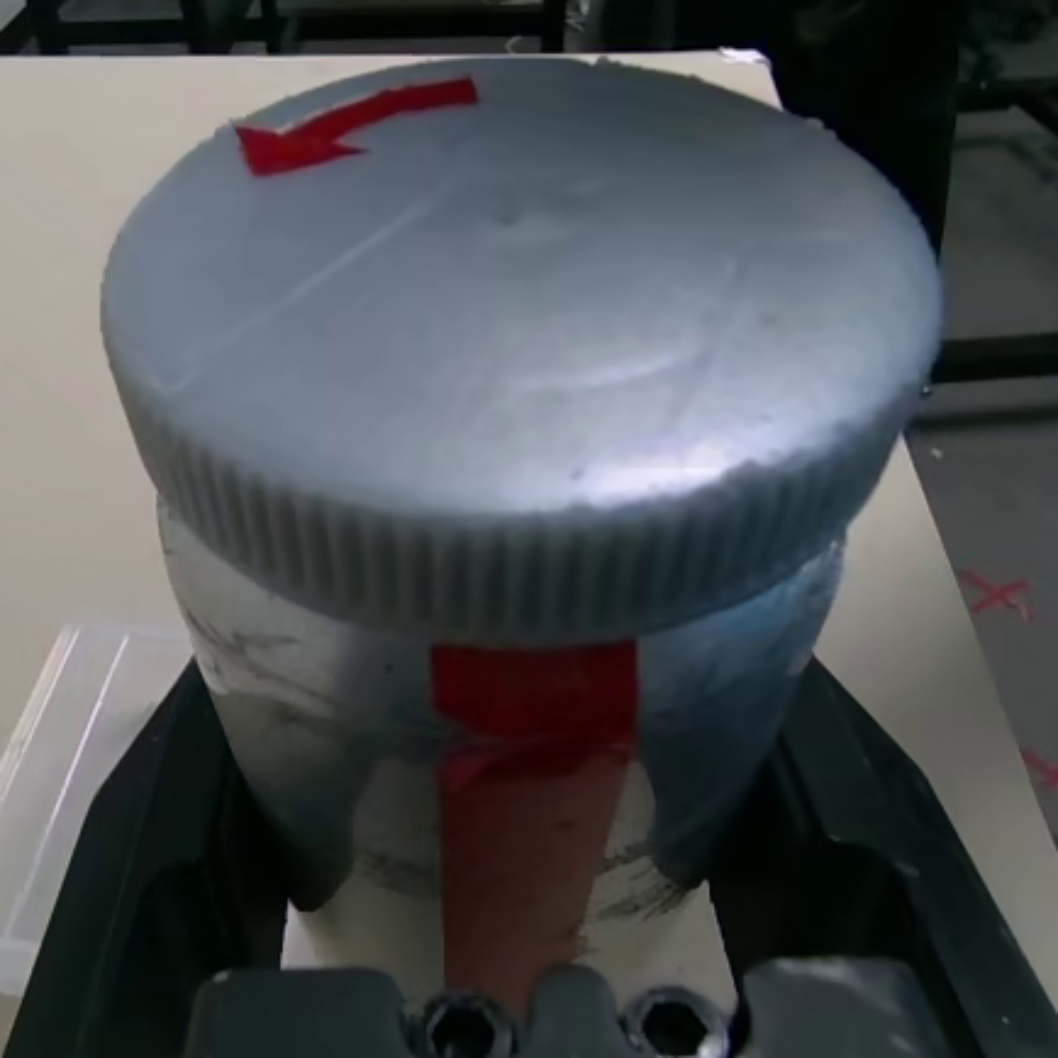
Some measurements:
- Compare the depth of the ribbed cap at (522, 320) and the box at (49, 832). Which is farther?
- The box is the more distant one.
